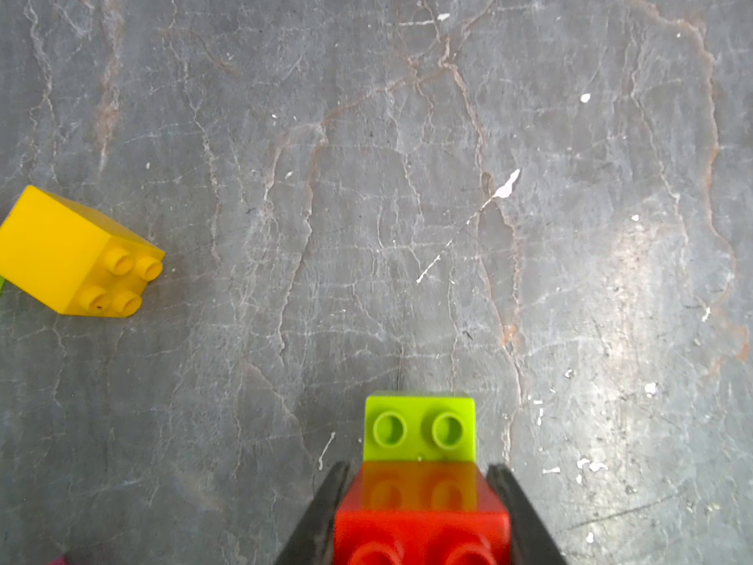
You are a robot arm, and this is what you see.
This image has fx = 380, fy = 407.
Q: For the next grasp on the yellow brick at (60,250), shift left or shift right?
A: Left, judging by the image.
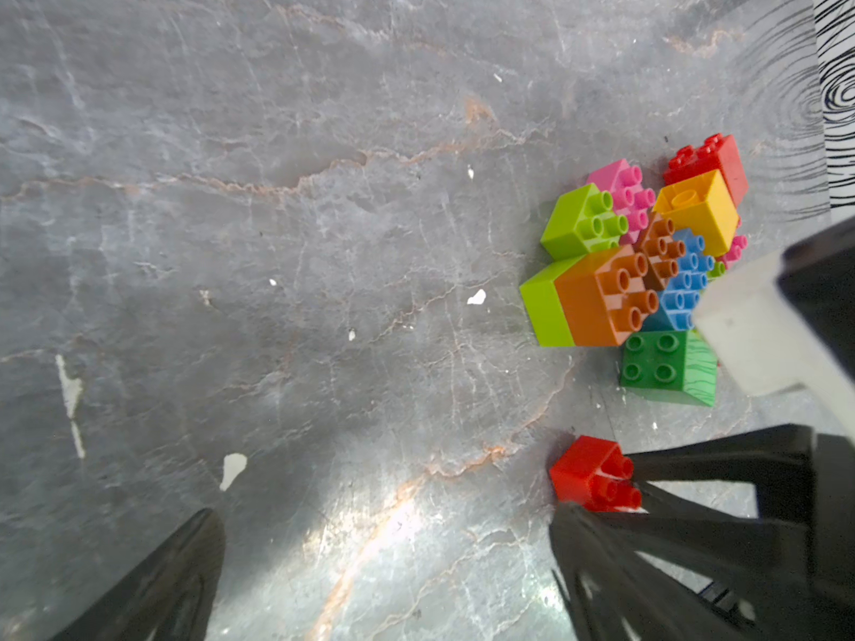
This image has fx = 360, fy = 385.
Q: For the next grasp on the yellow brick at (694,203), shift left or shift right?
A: Right, judging by the image.
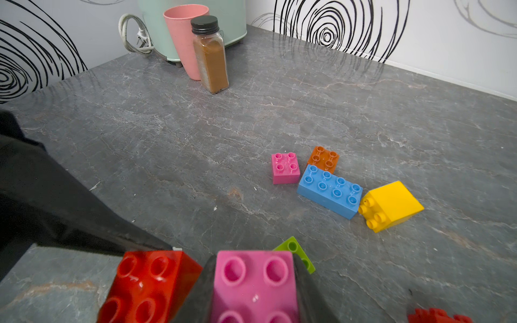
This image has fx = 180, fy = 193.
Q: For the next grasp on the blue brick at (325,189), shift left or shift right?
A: Right, judging by the image.
